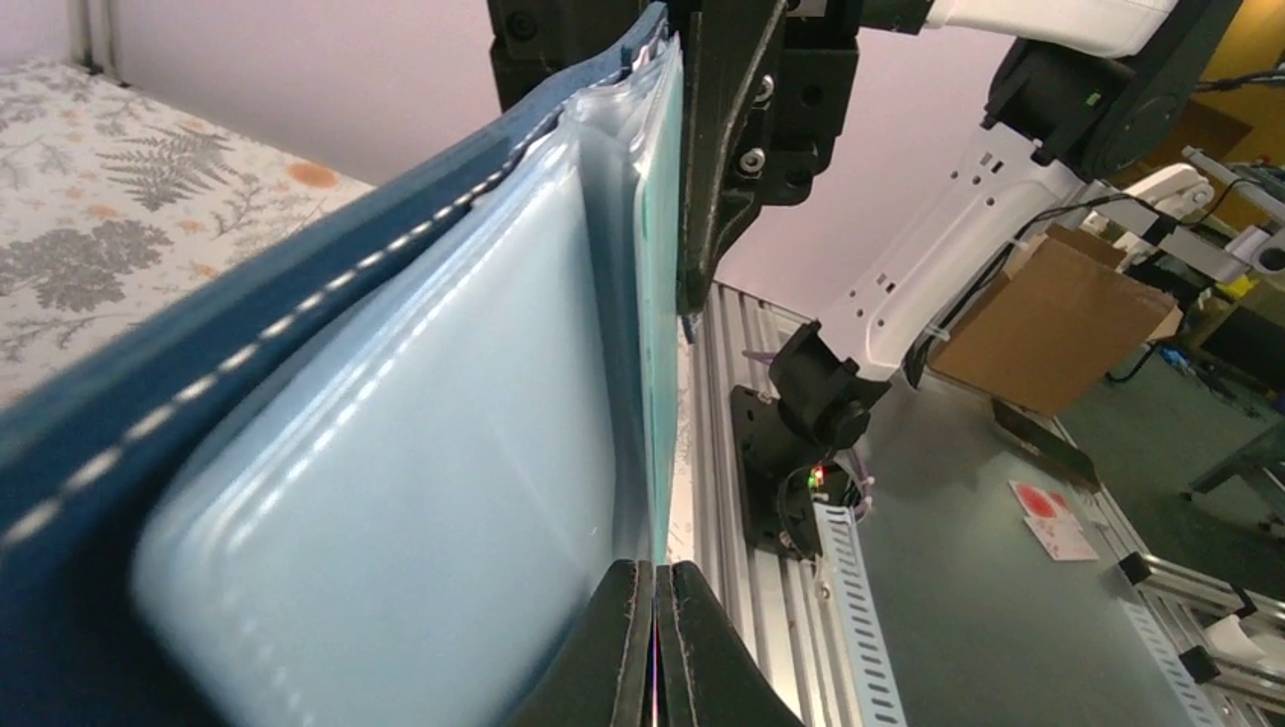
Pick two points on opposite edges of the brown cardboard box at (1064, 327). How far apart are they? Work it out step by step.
Real span ≈ 21.7 cm
Edges: (1005, 399), (1113, 270)
Apparent span = √((1113 - 1005)² + (399 - 270)²) = 168 px
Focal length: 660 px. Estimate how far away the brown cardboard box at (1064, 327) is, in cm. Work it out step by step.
Depth = focal length · real span / apparent span = 660 · 21.7 / 168 = 85.2 cm
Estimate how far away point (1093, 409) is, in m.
3.191
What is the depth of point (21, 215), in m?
0.484
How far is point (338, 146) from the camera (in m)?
0.753
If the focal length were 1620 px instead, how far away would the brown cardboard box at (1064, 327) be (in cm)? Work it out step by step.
Depth = focal length · real span / apparent span = 1620 · 21.7 / 168 = 209.2 cm
